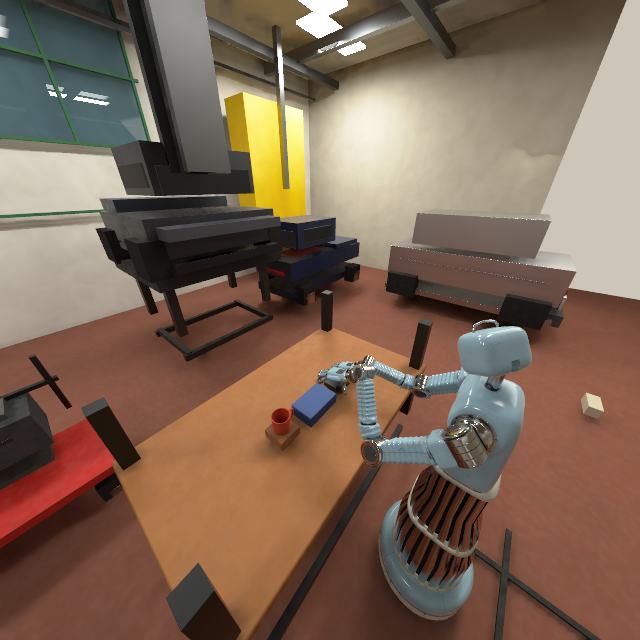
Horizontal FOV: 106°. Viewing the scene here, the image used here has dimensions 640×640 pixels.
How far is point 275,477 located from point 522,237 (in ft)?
12.655

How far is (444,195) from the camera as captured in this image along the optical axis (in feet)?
16.100

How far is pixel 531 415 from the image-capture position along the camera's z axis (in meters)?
2.322

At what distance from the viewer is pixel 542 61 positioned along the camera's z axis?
352.8cm

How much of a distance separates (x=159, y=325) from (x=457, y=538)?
4.345m

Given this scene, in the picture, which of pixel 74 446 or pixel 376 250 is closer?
pixel 74 446

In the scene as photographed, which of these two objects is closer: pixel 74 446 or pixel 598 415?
pixel 74 446

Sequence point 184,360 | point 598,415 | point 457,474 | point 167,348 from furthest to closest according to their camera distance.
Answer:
point 167,348 > point 184,360 > point 598,415 > point 457,474

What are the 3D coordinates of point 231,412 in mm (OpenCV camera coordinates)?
(-491, 514, 1333)

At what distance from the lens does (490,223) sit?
3.219 metres

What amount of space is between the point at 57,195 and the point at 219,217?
9.356 feet

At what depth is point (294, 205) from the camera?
5.481 metres

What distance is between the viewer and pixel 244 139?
428.0cm

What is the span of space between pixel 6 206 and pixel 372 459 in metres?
5.036

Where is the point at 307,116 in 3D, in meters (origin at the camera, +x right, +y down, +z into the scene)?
(-0.315, -5.131, 6.054)

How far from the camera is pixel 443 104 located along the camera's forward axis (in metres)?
4.391

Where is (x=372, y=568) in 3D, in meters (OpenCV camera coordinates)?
(0.306, 1.446, 1.397)

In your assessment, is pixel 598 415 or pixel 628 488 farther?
pixel 598 415

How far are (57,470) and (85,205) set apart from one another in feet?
12.399

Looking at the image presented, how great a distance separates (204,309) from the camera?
4.363 m

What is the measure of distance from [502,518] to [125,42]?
6.769m

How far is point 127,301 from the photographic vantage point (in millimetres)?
4300

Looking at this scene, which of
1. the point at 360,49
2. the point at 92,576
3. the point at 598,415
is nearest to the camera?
the point at 92,576
